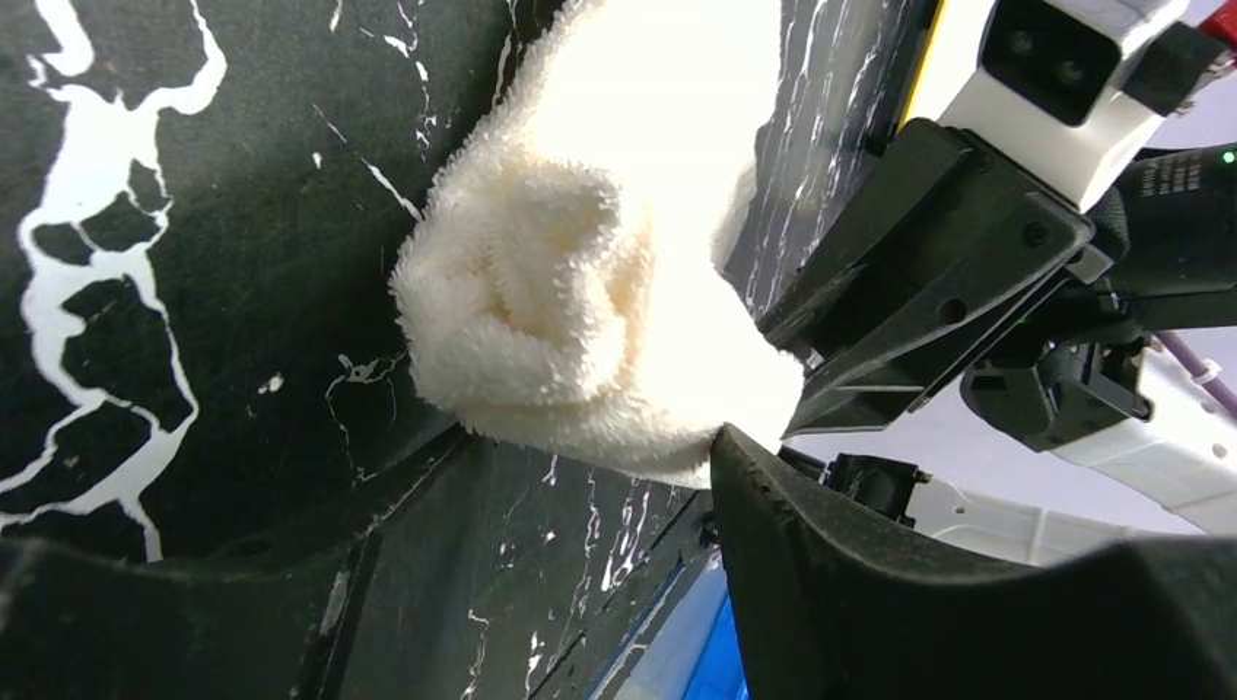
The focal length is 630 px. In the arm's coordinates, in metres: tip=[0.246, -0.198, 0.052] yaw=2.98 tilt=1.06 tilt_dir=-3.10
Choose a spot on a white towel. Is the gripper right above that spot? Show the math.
White towel: at (590, 350)
Spot straight below the gripper: (598, 435)
Gap right in the image ≈ -0.016 m
Gap up in the image ≈ 0.040 m
Image right, in the arm's axes = (cos(yaw), sin(yaw)) = (cos(2.98), sin(2.98)) = (-0.987, 0.161)
Image up, in the arm's axes = (-sin(yaw), cos(yaw)) = (-0.161, -0.987)
Move = gap right * image right + gap up * image up = -0.016 * (-0.987, 0.161) + 0.040 * (-0.161, -0.987) = (0.009, -0.042) m
Goal = tip + move = (0.246, -0.198) + (0.009, -0.042) = (0.255, -0.240) m
Distance to move = sqrt(0.009^2 + (-0.042)^2) = 0.043 m
Lined up (within 0.02 m)? 0.043 >= 0.02, so no
